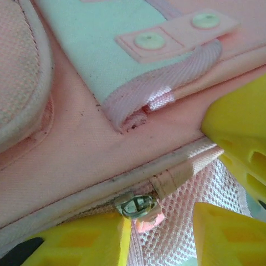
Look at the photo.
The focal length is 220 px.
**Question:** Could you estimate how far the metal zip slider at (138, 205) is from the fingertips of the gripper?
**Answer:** I estimate 1.6 cm.

